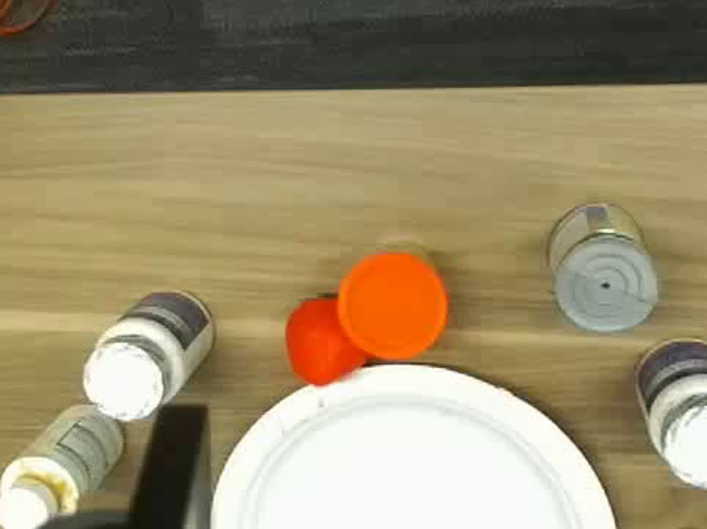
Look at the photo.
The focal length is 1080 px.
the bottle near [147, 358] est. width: 4.6 cm
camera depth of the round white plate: 59.2 cm
